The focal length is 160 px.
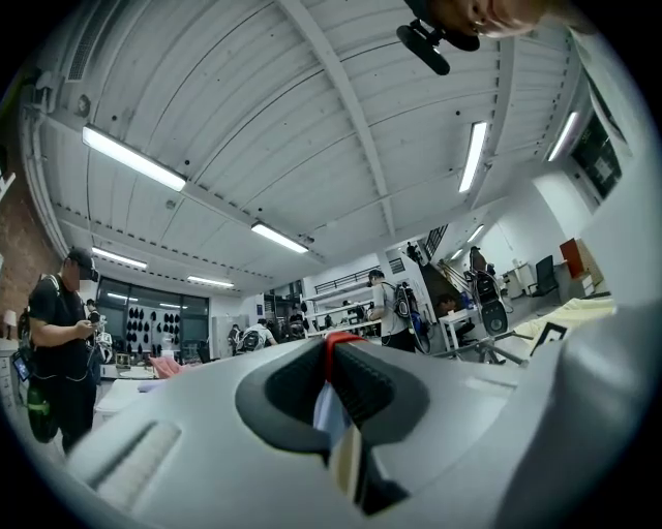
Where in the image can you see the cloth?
[328, 412]

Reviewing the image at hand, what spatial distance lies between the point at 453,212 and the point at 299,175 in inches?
139.15

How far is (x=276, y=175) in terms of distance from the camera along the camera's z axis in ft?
5.67

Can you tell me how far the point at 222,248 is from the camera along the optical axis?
2.85 meters

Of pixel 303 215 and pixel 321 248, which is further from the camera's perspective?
pixel 321 248

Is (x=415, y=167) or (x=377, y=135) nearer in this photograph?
(x=377, y=135)

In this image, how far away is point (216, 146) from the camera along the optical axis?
1186 mm

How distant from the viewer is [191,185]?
141.6 cm

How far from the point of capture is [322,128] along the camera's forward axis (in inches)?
51.38

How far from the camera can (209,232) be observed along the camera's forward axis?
2.34 metres

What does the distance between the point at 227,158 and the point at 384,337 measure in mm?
2708

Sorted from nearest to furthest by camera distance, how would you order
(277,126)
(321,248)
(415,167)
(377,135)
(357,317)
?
(277,126), (377,135), (415,167), (357,317), (321,248)

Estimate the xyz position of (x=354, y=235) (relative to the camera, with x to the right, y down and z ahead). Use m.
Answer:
(0.652, -0.573, 3.428)

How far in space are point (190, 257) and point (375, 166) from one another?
3.96m

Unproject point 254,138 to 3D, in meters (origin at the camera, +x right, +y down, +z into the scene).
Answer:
(-0.706, -1.229, 1.255)

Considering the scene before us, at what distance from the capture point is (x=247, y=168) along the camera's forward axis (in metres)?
1.54

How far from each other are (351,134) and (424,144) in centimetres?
103.2

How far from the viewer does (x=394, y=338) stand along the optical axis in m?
1.58
